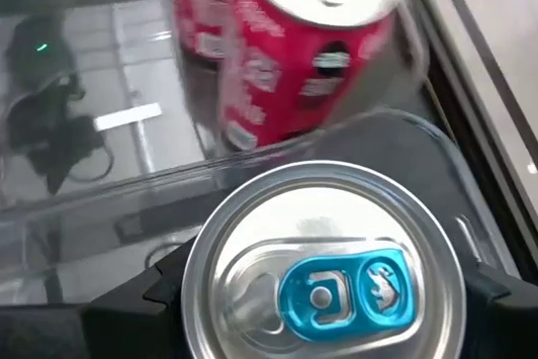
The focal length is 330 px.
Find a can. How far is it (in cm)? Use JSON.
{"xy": [315, 263], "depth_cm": 7.1}
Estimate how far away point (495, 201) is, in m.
0.244
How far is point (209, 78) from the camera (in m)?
0.243
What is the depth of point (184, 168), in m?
0.220
